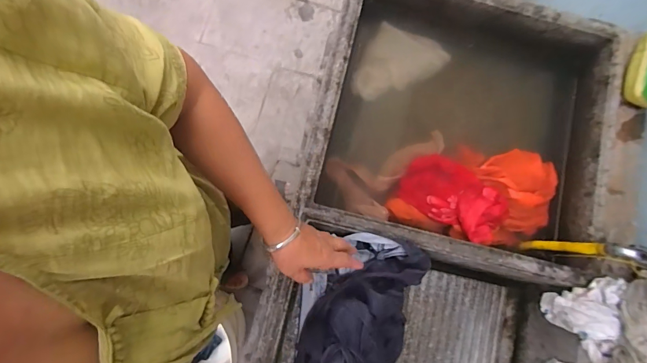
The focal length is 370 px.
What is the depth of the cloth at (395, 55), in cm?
76.0
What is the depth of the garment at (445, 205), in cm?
69.7
